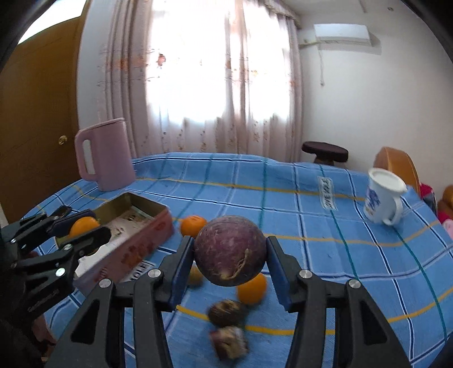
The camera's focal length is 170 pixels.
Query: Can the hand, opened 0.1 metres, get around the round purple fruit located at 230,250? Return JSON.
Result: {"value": true}
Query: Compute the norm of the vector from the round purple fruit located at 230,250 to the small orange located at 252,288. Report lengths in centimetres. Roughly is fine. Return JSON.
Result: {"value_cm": 10}
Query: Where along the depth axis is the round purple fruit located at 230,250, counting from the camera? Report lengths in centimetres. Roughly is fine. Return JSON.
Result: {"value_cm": 9}
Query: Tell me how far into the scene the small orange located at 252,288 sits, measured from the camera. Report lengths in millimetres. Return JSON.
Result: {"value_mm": 167}
